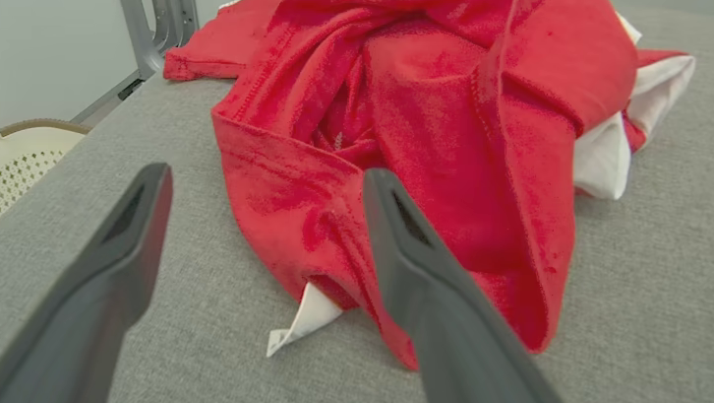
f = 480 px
Would you say the spot at (664,268) lies more than 50 cm from where the camera is? Answer yes or no. -> No.
Guess how far the spot at (339,307) is from the lens. -> 19.5 cm.
Camera distance of the spot at (370,3)? -> 23.0 cm.
Estimate the distance from the camera to the spot at (433,63). -> 21.6 cm.
Estimate depth: the spot at (300,161). -> 19.9 cm.
Camera-to-spot at (417,263) range? -> 8.2 cm.
In this picture, how far from the camera is the spot at (245,287)? -> 20.6 cm.
